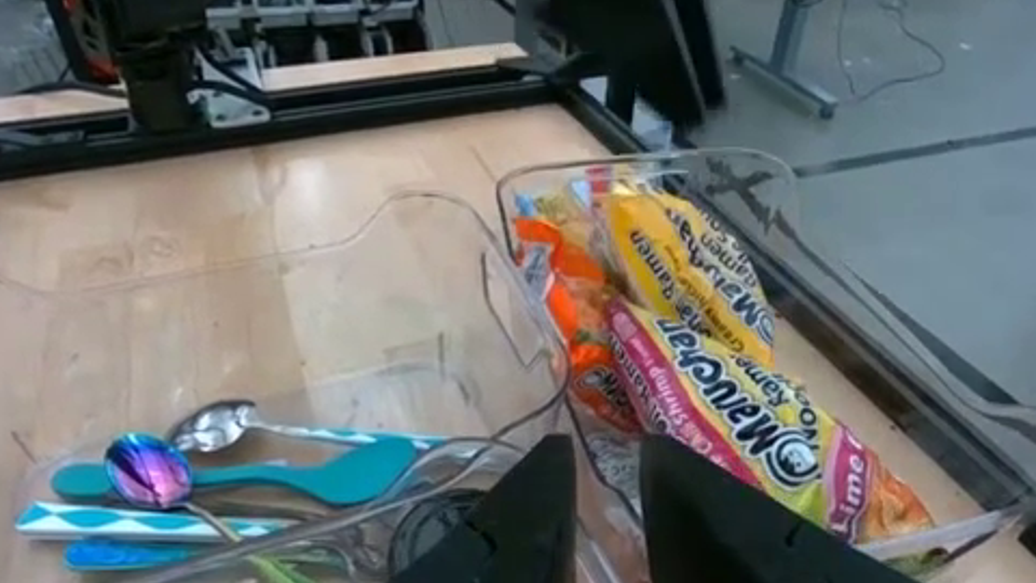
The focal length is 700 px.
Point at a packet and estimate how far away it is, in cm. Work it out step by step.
Position in the image: (709, 398)
Edge pixels: (611, 341), (931, 526)
Size in pixels = sqrt((931 - 611)^2 + (526 - 341)^2) = 370 px
Real size: about 13.5 cm
Distance = focal length * real size / size in pixels = 700 * 13.5 / 370 = 25.5 cm
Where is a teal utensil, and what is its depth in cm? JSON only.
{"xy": [357, 476], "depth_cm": 33.6}
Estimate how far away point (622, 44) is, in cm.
25.5
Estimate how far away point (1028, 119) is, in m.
2.731
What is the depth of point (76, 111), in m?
0.608
